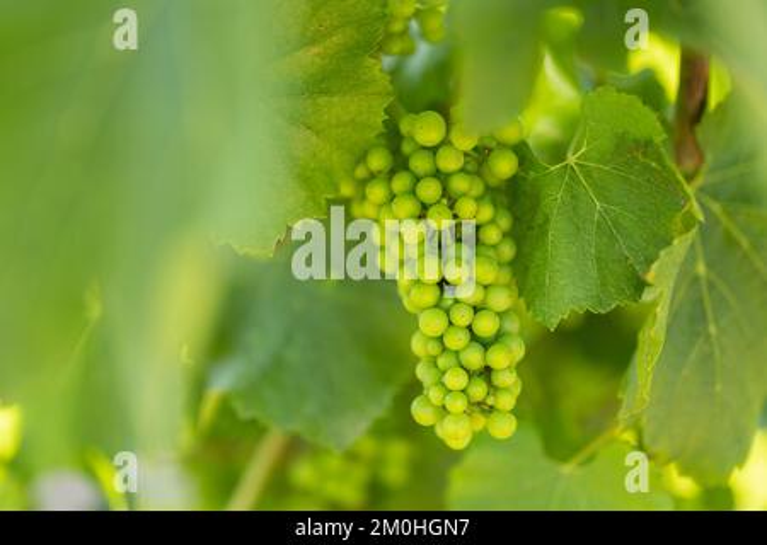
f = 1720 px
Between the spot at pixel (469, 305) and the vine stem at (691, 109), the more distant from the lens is the vine stem at (691, 109).
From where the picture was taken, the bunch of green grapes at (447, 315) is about 66 centimeters away.
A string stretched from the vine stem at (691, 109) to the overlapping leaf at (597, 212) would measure 12 centimeters.
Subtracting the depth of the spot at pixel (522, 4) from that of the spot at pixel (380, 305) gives 40 centimeters.
